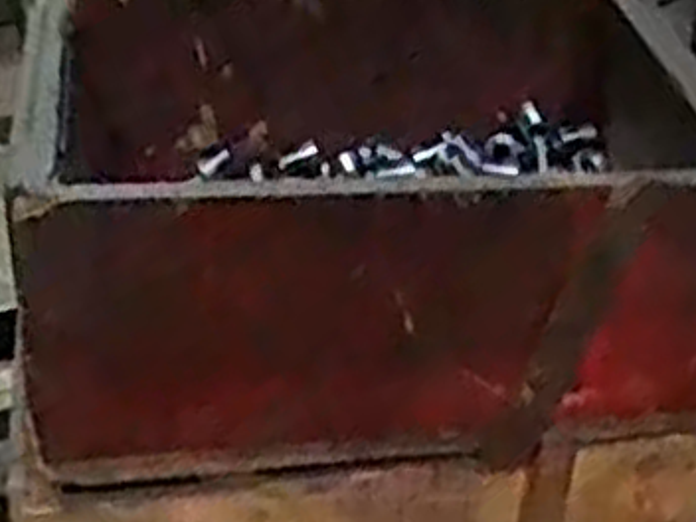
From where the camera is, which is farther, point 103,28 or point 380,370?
point 103,28

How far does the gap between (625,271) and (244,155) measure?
10.90 inches

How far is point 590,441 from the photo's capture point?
694mm

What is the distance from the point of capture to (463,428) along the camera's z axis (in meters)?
0.674

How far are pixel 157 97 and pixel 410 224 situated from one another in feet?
0.820

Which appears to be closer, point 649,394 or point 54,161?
point 54,161

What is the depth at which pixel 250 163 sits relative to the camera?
82.5 centimetres

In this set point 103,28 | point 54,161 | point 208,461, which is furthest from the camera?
point 103,28

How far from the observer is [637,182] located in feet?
1.960

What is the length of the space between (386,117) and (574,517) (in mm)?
257

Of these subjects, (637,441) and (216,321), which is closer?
(216,321)

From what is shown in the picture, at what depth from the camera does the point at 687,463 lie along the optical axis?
71.3 centimetres

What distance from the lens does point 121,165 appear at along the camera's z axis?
80.3 cm

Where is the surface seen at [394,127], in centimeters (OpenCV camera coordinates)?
(2.8, -8.1, 82.3)

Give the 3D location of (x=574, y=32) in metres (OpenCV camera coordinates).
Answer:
(0.135, -0.136, 0.802)

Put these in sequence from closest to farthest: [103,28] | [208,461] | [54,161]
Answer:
1. [54,161]
2. [208,461]
3. [103,28]

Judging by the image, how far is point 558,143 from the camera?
83.7 cm

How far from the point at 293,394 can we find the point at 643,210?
7.24 inches

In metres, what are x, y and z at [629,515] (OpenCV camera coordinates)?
(0.151, 0.136, 0.736)

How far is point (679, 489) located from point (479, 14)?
0.288 meters

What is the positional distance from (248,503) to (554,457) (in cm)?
15.4

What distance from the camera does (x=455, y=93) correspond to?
82.4 cm

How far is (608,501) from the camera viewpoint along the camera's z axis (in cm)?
72.4
